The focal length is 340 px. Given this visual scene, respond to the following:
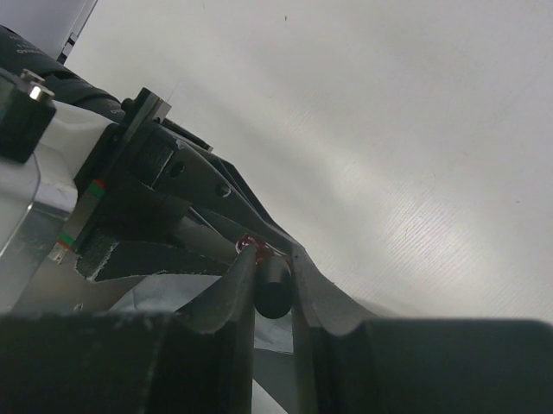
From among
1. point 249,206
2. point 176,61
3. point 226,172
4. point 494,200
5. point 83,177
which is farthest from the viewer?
point 176,61

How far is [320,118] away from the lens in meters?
0.46

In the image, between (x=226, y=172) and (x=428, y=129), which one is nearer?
(x=226, y=172)

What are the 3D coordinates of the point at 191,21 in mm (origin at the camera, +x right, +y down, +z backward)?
(-130, -286, -503)

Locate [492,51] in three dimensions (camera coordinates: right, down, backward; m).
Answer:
(0.257, -0.191, -0.397)

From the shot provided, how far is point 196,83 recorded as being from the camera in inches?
20.05

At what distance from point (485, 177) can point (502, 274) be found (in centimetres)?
12.2

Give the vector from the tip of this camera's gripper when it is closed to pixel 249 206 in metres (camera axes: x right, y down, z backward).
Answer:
(-0.013, -0.020, -0.027)

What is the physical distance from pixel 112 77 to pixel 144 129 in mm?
516

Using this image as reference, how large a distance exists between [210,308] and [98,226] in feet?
0.26

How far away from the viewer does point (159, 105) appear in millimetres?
134

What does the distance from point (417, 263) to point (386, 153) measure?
0.15 metres

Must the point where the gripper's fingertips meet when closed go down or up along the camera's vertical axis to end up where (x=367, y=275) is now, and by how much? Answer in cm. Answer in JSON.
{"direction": "down", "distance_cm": 7.0}

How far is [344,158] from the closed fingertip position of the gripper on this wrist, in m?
0.33

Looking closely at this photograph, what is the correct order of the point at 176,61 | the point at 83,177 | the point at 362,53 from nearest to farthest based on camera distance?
1. the point at 83,177
2. the point at 362,53
3. the point at 176,61

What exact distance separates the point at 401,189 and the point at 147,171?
373 millimetres

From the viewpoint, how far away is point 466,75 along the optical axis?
40.7 centimetres

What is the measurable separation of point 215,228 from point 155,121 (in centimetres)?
9.6

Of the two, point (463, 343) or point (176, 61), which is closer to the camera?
point (463, 343)

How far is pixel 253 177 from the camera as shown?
0.49 meters

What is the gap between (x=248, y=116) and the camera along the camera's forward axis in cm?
49.0

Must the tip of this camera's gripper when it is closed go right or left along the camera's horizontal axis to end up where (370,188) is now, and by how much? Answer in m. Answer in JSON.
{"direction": "right", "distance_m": 0.125}

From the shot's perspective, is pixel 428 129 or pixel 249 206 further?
pixel 428 129

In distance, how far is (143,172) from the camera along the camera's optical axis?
131 millimetres

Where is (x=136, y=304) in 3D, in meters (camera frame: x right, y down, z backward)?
(-0.207, 0.137, -0.493)

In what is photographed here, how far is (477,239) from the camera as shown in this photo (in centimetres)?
41.7

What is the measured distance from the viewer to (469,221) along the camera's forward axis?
418mm
